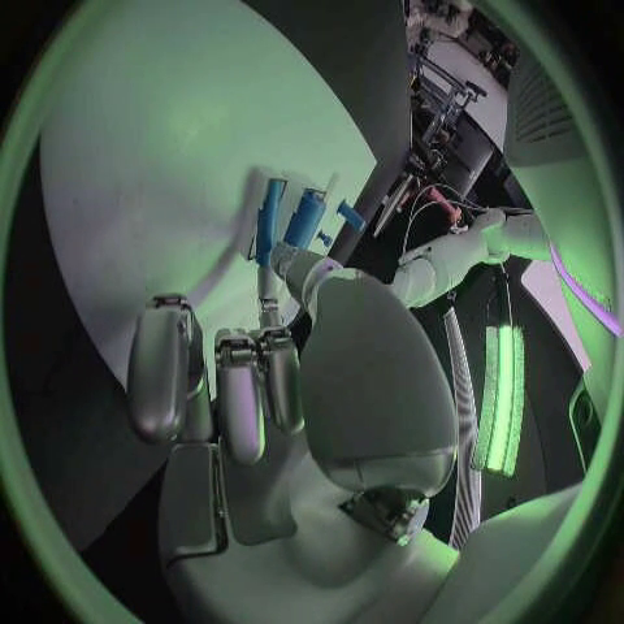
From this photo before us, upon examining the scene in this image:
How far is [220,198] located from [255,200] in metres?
0.03

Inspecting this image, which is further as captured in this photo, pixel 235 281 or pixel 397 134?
pixel 397 134

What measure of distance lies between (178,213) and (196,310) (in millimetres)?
73

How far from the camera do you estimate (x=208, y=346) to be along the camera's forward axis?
17.3 centimetres

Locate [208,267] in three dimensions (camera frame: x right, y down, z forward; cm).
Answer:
(-7.4, -2.6, 11.7)

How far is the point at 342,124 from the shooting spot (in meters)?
0.13

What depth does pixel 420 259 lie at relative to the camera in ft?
1.19

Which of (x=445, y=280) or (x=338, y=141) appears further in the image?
(x=445, y=280)

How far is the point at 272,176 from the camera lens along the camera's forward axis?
10.2 centimetres

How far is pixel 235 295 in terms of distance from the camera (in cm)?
17.0

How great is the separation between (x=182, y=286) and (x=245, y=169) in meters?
0.08

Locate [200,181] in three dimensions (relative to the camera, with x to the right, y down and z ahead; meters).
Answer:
(-0.057, -0.056, 0.073)

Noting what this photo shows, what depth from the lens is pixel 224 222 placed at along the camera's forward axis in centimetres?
10.5

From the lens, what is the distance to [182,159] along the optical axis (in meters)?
0.06

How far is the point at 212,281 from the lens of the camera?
128 mm

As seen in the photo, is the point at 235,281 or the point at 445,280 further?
the point at 445,280

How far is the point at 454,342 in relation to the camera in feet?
6.73

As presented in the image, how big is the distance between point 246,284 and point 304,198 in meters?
0.09

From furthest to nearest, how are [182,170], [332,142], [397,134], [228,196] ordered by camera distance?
[397,134] → [332,142] → [228,196] → [182,170]

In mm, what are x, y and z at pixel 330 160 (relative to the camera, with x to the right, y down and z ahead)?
(25, -128, 158)

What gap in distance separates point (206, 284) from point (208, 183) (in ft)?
0.21

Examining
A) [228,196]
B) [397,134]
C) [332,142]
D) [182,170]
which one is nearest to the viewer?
[182,170]

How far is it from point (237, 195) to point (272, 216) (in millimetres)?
27
